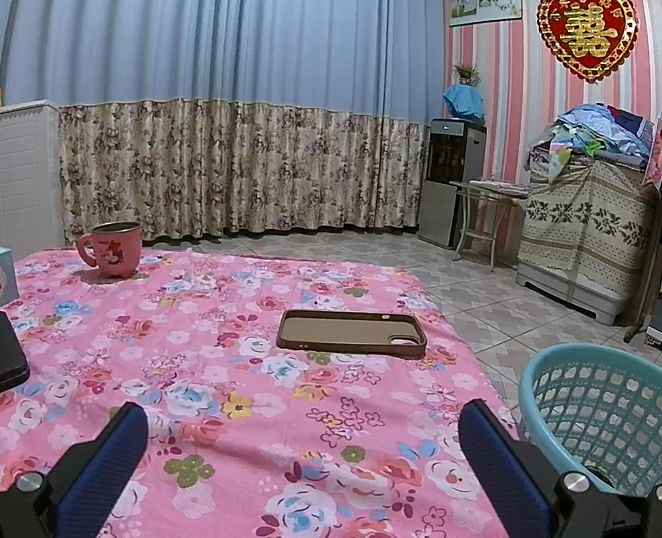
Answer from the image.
Quick one: depth of point <265, 177>?

261cm

Of point <544, 316> and point <455, 185>, which has the smaller depth?

point <544, 316>

Depth to point <243, 267>, please.

56cm

